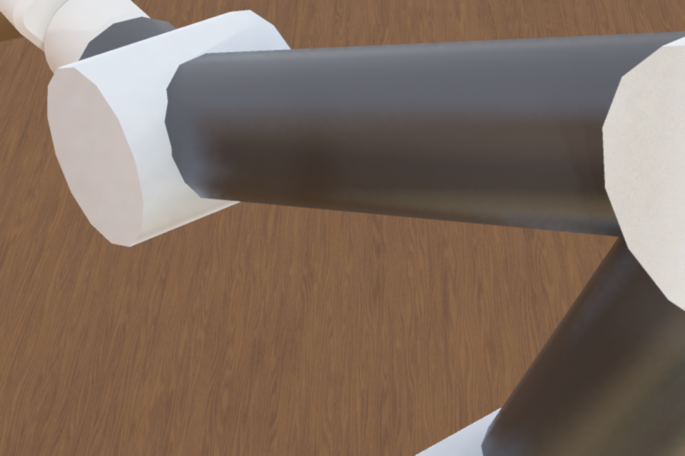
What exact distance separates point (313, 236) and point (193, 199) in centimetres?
165.7

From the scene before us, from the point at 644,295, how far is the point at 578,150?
0.204ft

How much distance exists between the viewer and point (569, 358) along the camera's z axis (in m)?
0.608

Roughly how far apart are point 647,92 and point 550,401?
187mm

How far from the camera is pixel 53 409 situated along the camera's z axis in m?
2.083

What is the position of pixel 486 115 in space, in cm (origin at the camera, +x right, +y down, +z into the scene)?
(5.8, -4.5, 57.9)

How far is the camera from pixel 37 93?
2826mm

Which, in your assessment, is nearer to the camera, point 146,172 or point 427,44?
point 427,44

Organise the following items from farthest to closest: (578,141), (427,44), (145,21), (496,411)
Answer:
(145,21) → (496,411) → (427,44) → (578,141)

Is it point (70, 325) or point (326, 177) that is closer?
point (326, 177)

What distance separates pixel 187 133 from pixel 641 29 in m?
2.470

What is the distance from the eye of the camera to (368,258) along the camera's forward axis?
2.390 m

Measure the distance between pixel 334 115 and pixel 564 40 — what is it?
0.396 feet

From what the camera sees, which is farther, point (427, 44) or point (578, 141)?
point (427, 44)

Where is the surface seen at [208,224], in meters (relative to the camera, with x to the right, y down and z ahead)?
(-0.231, -0.007, 2.468)

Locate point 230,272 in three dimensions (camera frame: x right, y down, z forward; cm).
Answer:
(-18.5, 7.3, 235.6)

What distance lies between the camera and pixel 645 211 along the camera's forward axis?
508 mm

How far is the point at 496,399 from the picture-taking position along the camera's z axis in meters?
2.110

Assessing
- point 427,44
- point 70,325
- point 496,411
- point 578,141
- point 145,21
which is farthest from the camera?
point 70,325

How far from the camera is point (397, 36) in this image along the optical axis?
303.8cm

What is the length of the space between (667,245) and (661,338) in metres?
0.061

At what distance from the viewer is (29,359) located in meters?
2.172

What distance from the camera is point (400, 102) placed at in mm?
620
